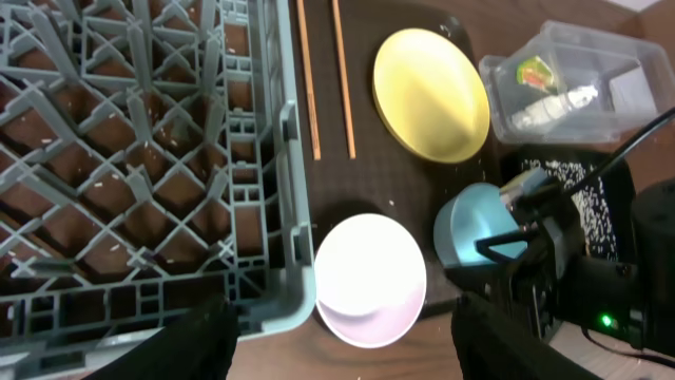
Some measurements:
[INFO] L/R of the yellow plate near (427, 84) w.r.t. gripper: Right
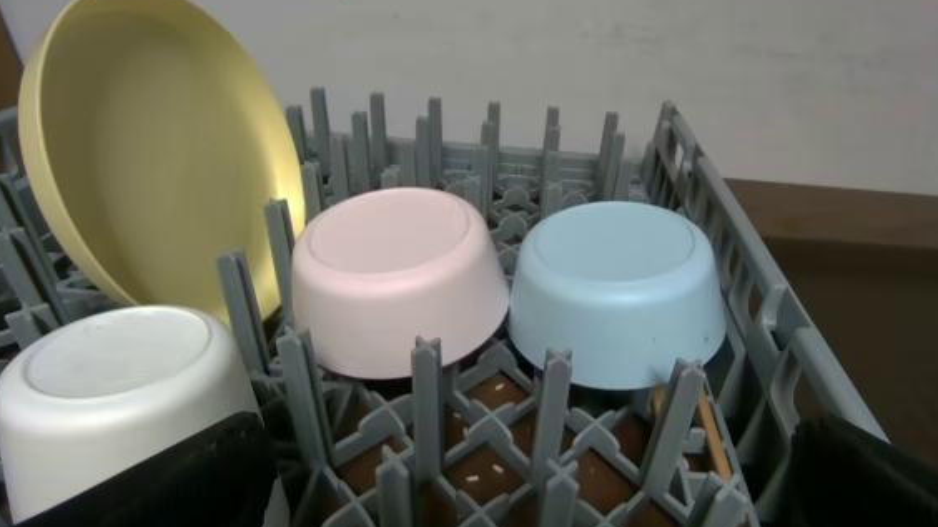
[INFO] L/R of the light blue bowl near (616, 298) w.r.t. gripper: Right
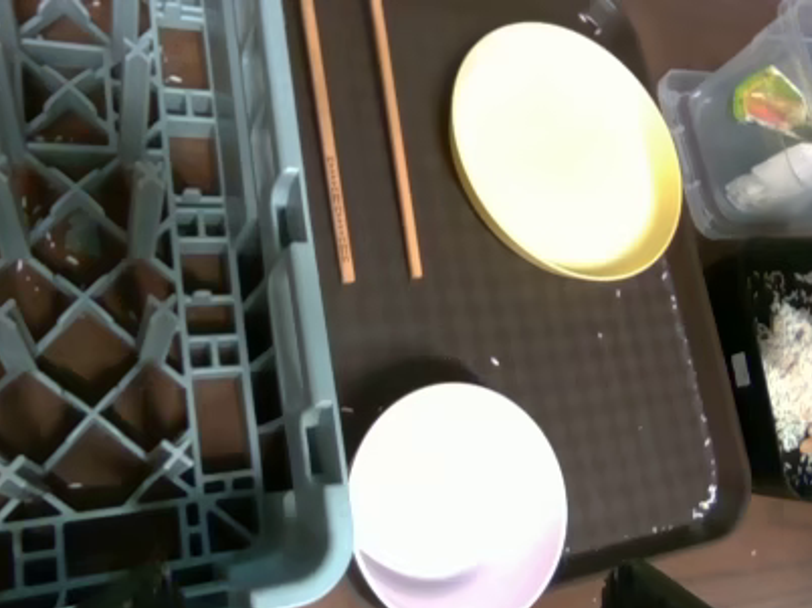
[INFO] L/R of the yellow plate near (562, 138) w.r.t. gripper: Right
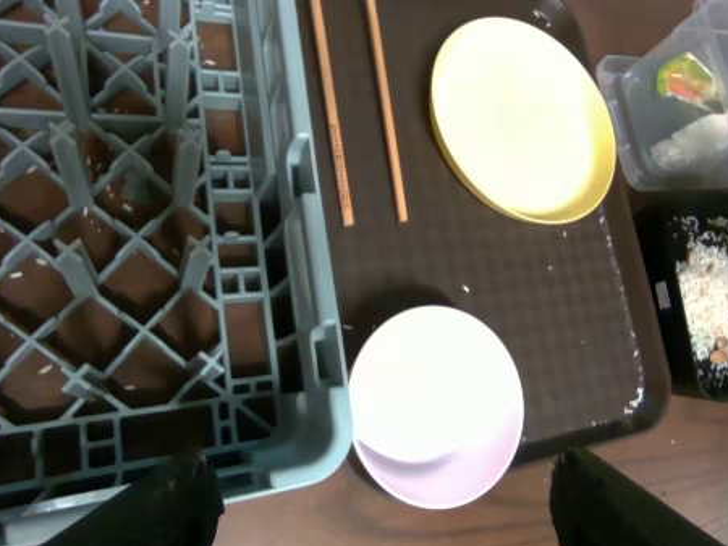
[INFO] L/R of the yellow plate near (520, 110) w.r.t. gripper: Right
